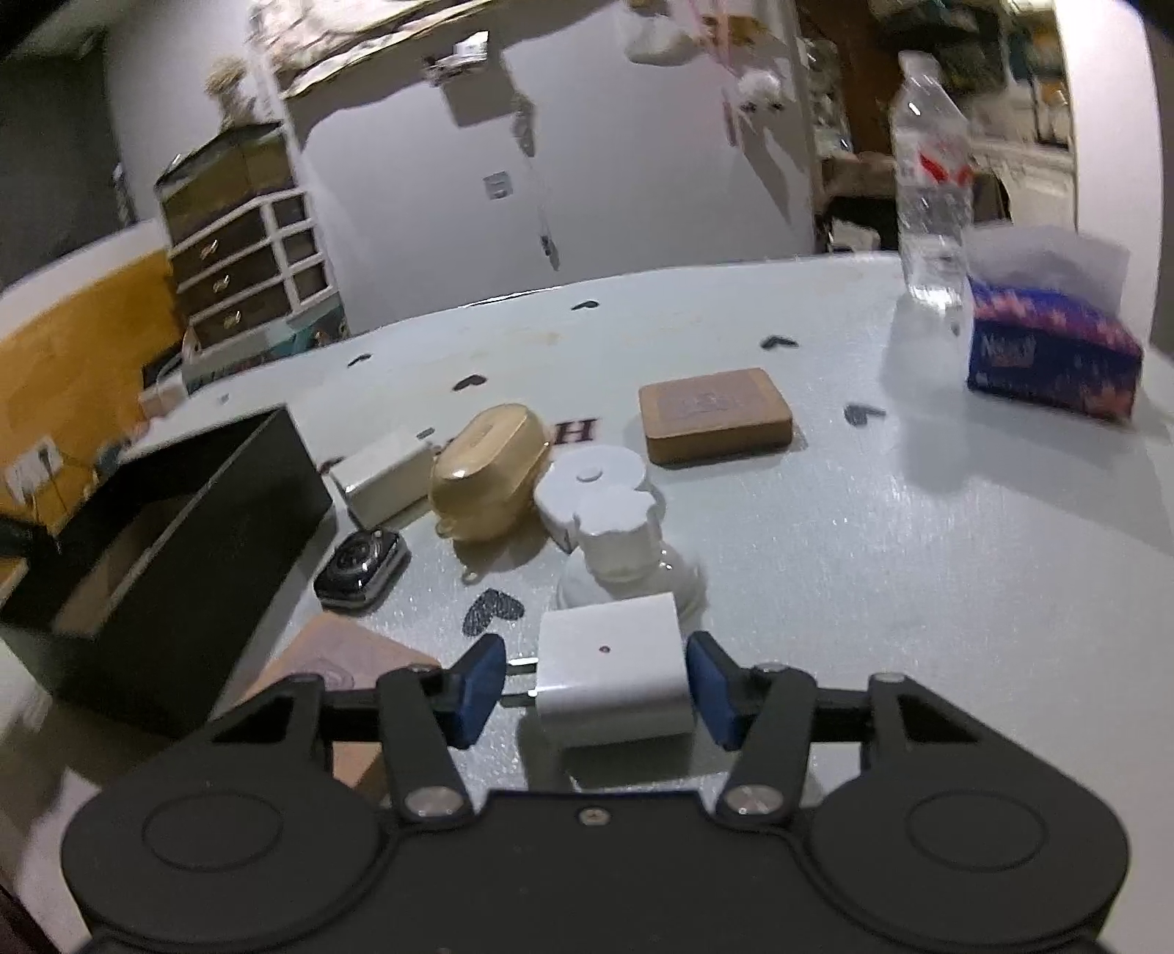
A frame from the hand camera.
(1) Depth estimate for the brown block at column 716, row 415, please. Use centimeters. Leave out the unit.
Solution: 26.3
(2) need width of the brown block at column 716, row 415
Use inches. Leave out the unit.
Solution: 2.9
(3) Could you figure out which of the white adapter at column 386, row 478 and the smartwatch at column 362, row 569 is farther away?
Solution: white adapter
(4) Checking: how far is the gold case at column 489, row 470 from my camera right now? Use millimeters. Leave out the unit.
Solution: 227
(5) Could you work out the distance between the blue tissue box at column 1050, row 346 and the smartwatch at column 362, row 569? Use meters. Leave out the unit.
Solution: 0.376
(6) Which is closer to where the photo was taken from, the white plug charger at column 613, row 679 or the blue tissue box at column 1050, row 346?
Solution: white plug charger
